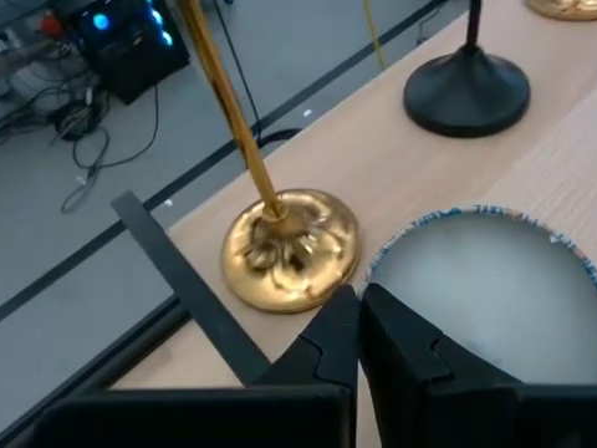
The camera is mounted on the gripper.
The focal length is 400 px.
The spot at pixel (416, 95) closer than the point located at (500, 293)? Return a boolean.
false
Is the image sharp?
No, it's somewhat soft and blurry.
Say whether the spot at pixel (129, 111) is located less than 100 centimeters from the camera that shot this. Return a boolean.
false
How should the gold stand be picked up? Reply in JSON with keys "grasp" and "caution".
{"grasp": "close the jaws around the slim stem", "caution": "lift it slowly and keep it upright so it doesn't tip"}
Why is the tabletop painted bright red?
The tabletop isn't red; it's a pale wood colour.
